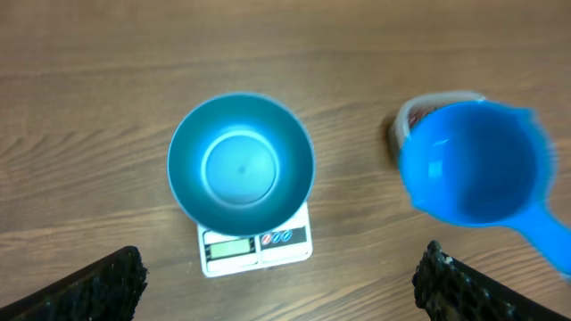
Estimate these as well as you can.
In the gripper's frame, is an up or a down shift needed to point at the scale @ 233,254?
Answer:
down
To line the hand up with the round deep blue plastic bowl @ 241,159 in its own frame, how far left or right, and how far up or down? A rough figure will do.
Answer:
left by 6 cm, down by 10 cm
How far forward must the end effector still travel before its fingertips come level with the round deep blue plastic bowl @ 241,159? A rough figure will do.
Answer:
about 29 cm
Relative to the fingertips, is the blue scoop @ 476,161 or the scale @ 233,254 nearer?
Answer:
the blue scoop
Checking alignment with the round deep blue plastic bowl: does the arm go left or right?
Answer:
left
